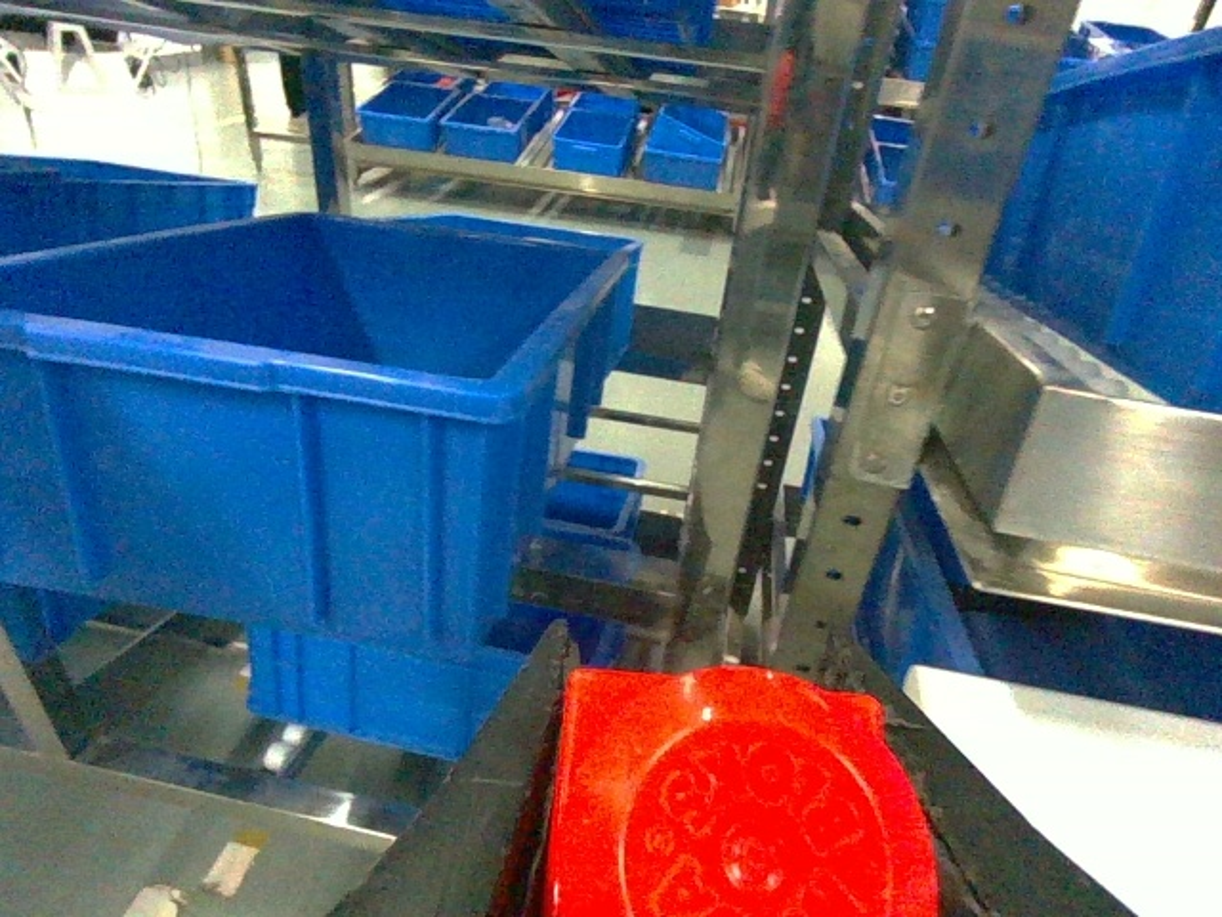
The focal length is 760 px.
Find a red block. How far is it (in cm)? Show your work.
Pixel: (734, 814)
Opposite edges: (554, 790), (915, 790)
Span in the image = 915 - 554 = 361 px
Real span ≈ 3.2 cm
Distance from the camera = focal length × real span / span in the image = 760 × 3.2 / 361 = 6.7 cm
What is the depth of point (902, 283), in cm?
42.8
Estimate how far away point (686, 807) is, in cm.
6.5
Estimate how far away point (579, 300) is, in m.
0.54
